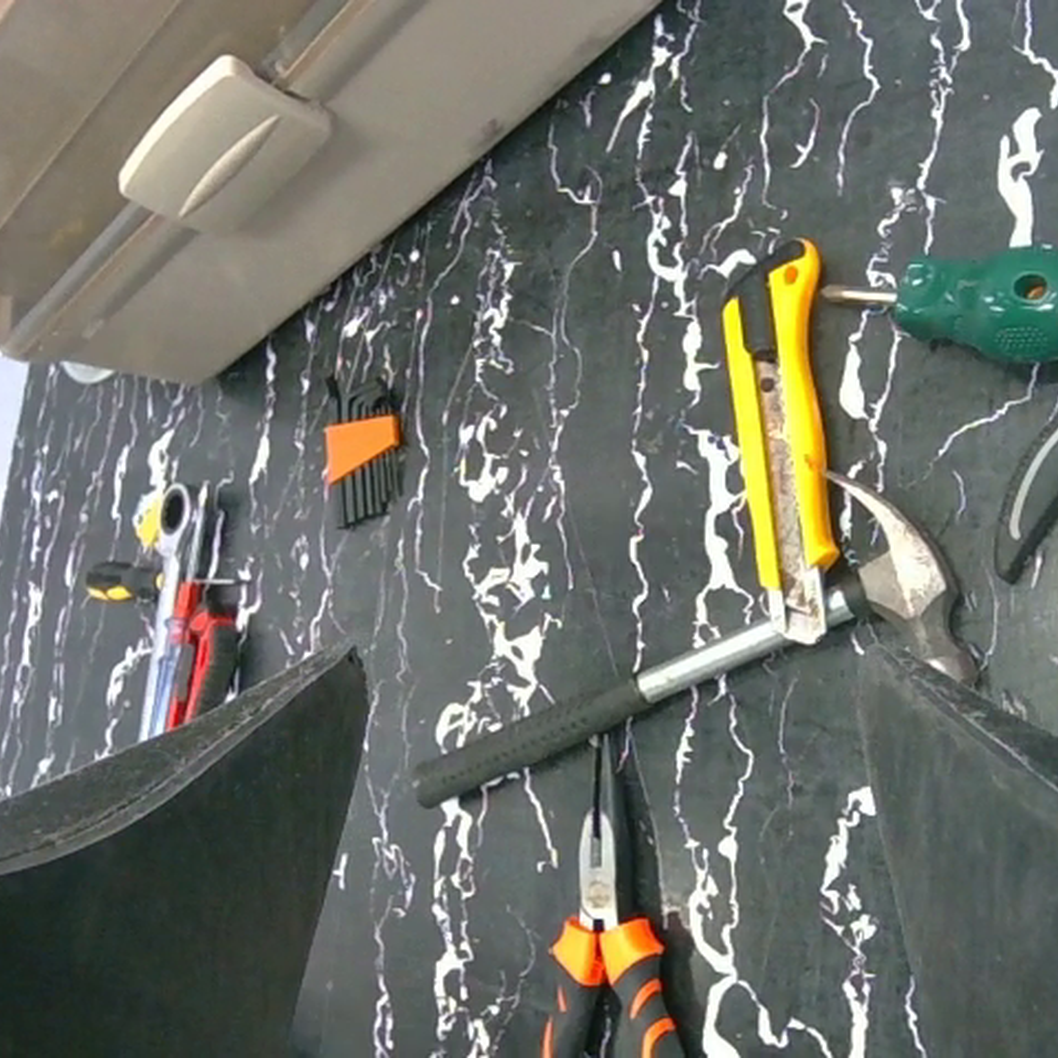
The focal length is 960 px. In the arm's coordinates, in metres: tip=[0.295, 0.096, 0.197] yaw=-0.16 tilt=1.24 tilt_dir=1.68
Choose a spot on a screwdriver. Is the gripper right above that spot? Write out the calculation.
Screwdriver: at (1012, 303)
Going straight down, the gripper lands at: (963, 721)
Offset right in the picture ≈ 0.038 m
Offset up in the picture ≈ 0.114 m
Picture right, in the arm's axes = (cos(yaw), sin(yaw)) = (cos(-0.16), sin(-0.16)) = (0.987, -0.159)
Picture up, in the arm's axes = (-sin(yaw), cos(yaw)) = (0.159, 0.987)
Move = offset right · picture right + offset up · picture up = 0.038 · (0.987, -0.159) + 0.114 · (0.159, 0.987) = (0.056, 0.106) m
New position = tip + move = (0.295, 0.096) + (0.056, 0.106) = (0.351, 0.202) m
Distance to move = √(0.056² + 0.106²) = 0.120 m
Lined up (within 0.02 m)? 0.120 ≥ 0.02, so no
